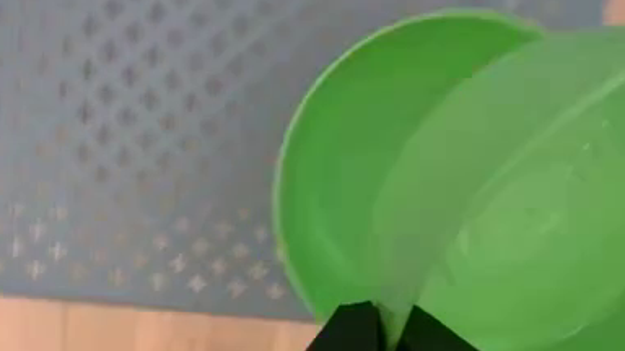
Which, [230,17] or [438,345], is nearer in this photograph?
[438,345]

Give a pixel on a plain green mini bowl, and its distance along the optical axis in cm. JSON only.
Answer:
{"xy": [609, 200], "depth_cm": 14.0}

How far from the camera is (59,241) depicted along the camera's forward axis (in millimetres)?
285

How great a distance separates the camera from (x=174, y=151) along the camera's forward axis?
0.280 m

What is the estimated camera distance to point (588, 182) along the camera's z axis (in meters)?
0.136

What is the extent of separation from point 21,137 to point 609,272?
269 millimetres

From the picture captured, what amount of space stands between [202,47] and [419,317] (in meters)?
0.216

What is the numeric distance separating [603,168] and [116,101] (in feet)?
0.727

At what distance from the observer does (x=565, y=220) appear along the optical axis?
140mm

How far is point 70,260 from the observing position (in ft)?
0.946

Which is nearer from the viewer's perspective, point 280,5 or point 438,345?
point 438,345

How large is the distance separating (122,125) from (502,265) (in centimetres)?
20.4

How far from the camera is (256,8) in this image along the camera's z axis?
0.275 metres

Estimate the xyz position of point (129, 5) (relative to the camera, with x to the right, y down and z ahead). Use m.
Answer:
(-0.088, -0.082, 0.263)

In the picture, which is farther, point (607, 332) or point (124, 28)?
point (124, 28)

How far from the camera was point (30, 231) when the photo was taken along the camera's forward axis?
0.930ft

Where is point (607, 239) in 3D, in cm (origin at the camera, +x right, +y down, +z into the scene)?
(8.2, 1.8, 14.4)

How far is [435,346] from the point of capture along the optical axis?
3.01 inches
